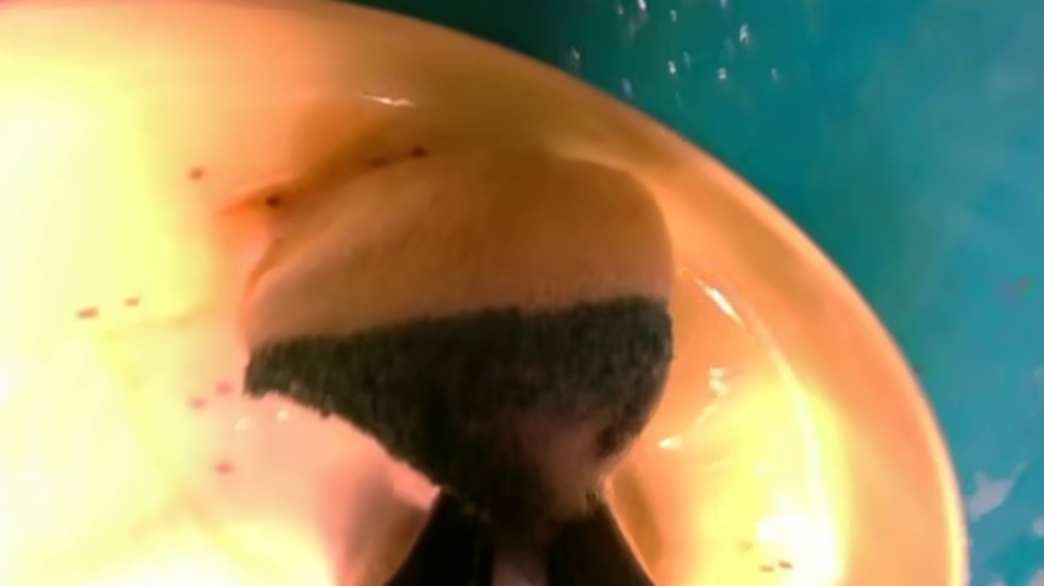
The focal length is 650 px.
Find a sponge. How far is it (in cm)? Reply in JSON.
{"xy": [457, 313], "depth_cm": 7.8}
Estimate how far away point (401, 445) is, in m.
0.076
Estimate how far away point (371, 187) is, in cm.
8.8
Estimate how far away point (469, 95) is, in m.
0.086
